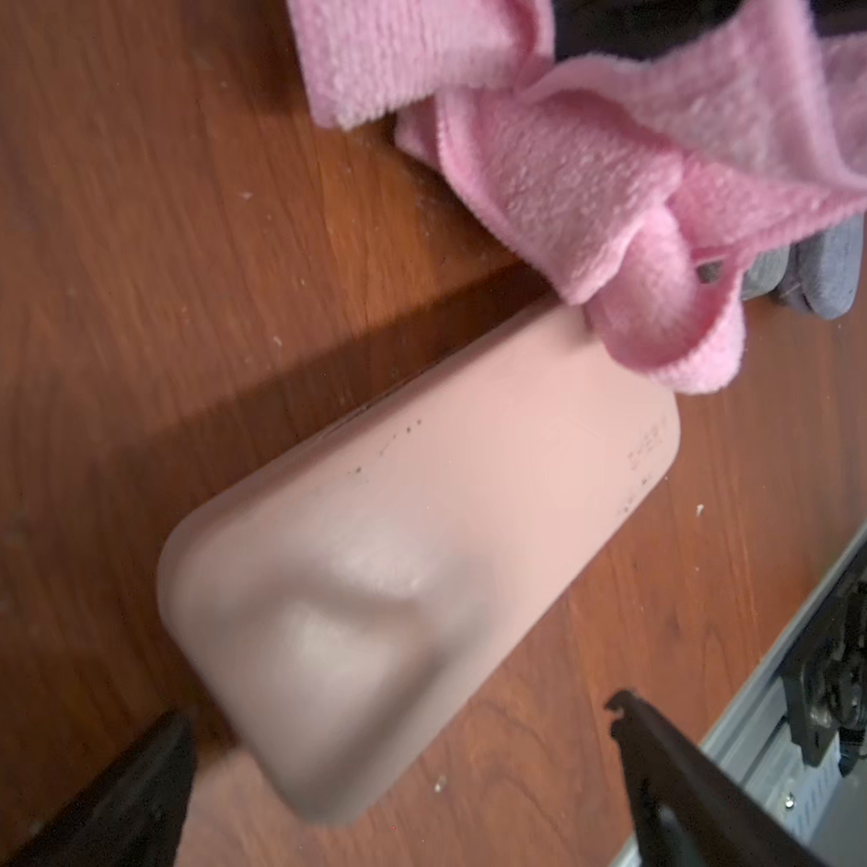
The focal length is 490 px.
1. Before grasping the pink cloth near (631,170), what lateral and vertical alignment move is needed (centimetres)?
Right by 4.3 centimeters and up by 8.9 centimeters
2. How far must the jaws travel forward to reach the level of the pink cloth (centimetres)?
Around 4.6 centimeters
